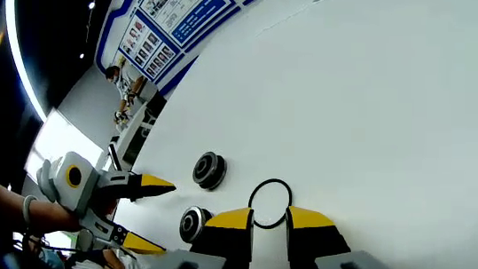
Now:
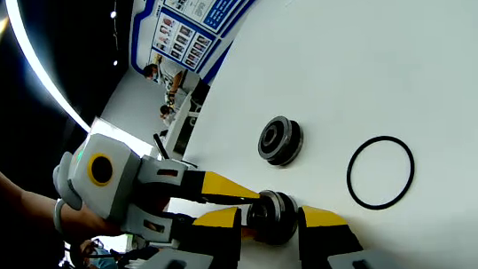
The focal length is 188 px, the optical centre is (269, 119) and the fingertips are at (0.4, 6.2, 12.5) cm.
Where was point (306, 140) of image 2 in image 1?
[228, 172]
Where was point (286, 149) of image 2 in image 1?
[212, 178]
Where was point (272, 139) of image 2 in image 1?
[203, 169]
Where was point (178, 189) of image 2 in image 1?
[124, 188]
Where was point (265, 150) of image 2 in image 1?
[197, 176]
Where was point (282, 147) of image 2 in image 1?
[209, 176]
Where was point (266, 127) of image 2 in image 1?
[200, 158]
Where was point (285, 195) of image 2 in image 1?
[207, 211]
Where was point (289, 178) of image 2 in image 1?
[212, 199]
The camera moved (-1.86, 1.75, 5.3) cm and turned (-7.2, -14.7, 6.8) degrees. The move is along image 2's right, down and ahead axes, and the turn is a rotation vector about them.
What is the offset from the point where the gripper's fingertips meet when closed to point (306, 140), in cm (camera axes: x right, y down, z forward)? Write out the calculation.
Same point in image 1: (228, 172)
Lens distortion: too large to triangulate
Depth ≈ 15.6 cm
Right of the camera = (x - centre x) × depth / focal length = (306 - 269) × 15.6 / 188 = 3.1 cm
Down from the camera = (y - centre y) × depth / focal length = (140 - 119) × 15.6 / 188 = 1.7 cm
From the fingertips = (right, down, depth) - fingertips = (3.1, 1.7, 15.6) - (0.4, 6.2, 12.5) = (2.7, -4.5, 3.1) cm
Between the fingers? no
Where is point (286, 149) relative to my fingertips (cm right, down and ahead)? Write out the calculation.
Same point in image 1: (212, 178)
Lens distortion: too large to triangulate
Depth ≈ 15.0 cm
Right of the camera = (x - centre x) × depth / focal length = (286 - 269) × 15.0 / 188 = 1.4 cm
Down from the camera = (y - centre y) × depth / focal length = (149 - 119) × 15.0 / 188 = 2.4 cm
From the fingertips = (right, down, depth) - fingertips = (1.4, 2.4, 15.0) - (0.4, 6.2, 12.5) = (1.0, -3.8, 2.5) cm
Between the fingers? no
